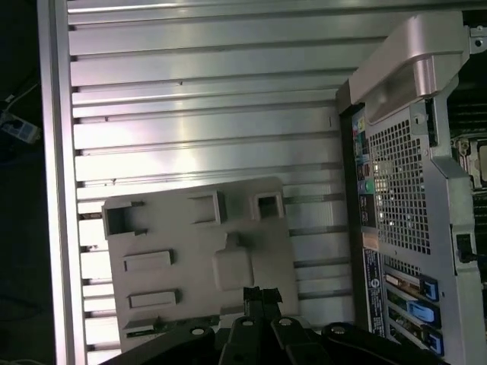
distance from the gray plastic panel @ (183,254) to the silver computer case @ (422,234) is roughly 25 cm
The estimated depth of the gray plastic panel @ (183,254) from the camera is 36 cm.
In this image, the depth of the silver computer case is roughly 24 cm.
